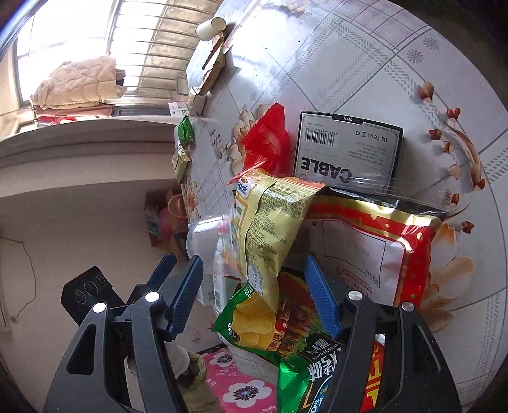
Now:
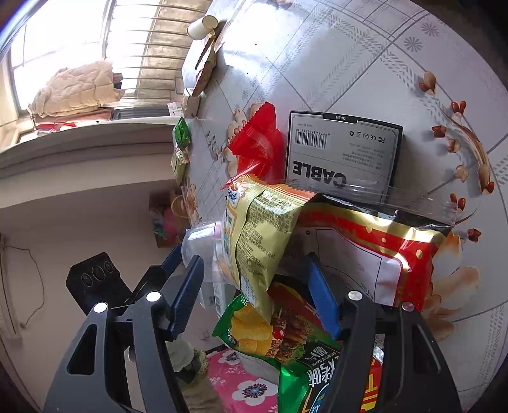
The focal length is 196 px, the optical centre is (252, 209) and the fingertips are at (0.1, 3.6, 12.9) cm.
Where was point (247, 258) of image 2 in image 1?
[258, 244]
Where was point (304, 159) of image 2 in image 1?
[312, 155]
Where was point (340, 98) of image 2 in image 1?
[346, 102]
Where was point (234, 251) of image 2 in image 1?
[243, 240]
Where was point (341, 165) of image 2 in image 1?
[347, 162]
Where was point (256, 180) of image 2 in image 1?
[266, 174]
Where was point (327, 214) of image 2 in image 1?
[334, 205]
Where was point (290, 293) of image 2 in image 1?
[296, 282]
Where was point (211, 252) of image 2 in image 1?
[214, 247]
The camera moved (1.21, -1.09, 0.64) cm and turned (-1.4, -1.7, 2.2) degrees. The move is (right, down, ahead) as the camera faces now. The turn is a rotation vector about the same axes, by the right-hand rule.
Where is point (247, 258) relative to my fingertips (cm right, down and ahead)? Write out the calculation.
Same point in image 1: (258, 244)
Lens distortion: small
Without the rotation = (258, 244) rotated by (1.4, 1.7, -2.2) degrees = (265, 239)
Parallax in y = 239 - 258 = -19 px
Pixels from centre = 239 - 209 = 30 px
Depth = (focal length × move down - pixels from centre × move ahead) / parallax = (196 × (-1.09) - 30 × 0.64) / (-19) = (-213.64 - 19.2) / (-19) = -232.84 / (-19) = 12.3 cm
Right of the camera = (x - centre x) × depth / focal length = (247 - 252) × 12.3 / 196 = -0.3 cm
Down from the camera = (y - centre y) × depth / focal length = (258 - 209) × 12.3 / 196 = 3.1 cm
Offset = (right, down, depth) - fingertips = (-0.3, 3.1, 12.3) - (0.1, 3.6, 12.9) = (-0.4, -0.5, -0.6) cm
Is that point where the fingertips would close? yes
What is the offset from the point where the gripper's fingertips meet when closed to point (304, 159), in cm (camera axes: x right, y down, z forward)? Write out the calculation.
Same point in image 1: (312, 155)
Lens distortion: too large to triangulate
Depth ≈ 13.4 cm
Right of the camera ≈ 3.7 cm
Down from the camera ≈ -3.7 cm
Offset = (right, down, depth) - fingertips = (3.7, -3.7, 13.4) - (0.1, 3.6, 12.9) = (3.6, -7.3, 0.5) cm
Is that point where the fingertips would close? no
